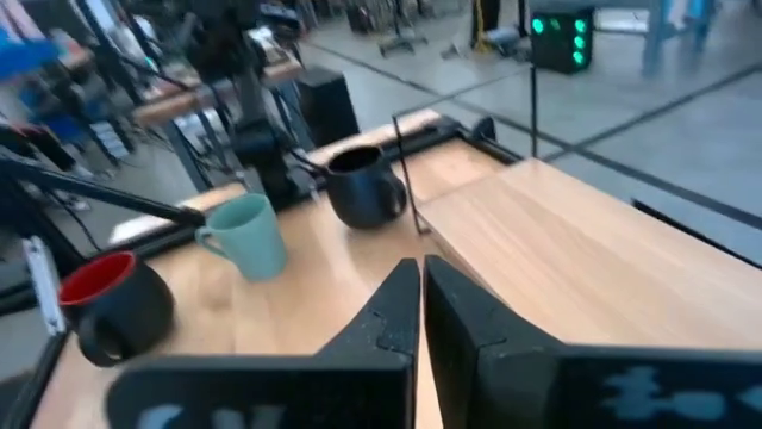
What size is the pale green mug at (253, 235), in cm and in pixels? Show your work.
True size ≈ 12.0 cm
Opposite edges: (216, 209), (286, 259)
Size in pixels = √((286 - 216)² + (259 - 209)²) = 86 px
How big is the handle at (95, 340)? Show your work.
True size ≈ 6.2 cm
Opposite edges: (77, 325), (120, 361)
Size in pixels = √((120 - 77)² + (361 - 325)²) = 56 px
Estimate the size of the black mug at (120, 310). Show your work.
True size ≈ 13.0 cm
Opposite edges: (96, 260), (141, 352)
Size in pixels = √((141 - 96)² + (352 - 260)²) = 102 px
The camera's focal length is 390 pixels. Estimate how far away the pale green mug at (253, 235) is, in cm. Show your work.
Distance from the camera = focal length × true size / size in pixels = 390 × 12.0 / 86 = 54.4 cm
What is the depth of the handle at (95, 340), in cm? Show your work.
Distance from the camera = focal length × true size / size in pixels = 390 × 6.2 / 56 = 43.2 cm
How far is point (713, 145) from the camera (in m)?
2.058
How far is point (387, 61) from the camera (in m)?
4.726
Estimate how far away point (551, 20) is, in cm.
319.2
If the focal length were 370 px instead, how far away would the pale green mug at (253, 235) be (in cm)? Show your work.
Distance from the camera = focal length × true size / size in pixels = 370 × 12.0 / 86 = 51.6 cm
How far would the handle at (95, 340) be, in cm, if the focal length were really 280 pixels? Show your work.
Distance from the camera = focal length × true size / size in pixels = 280 × 6.2 / 56 = 31.0 cm
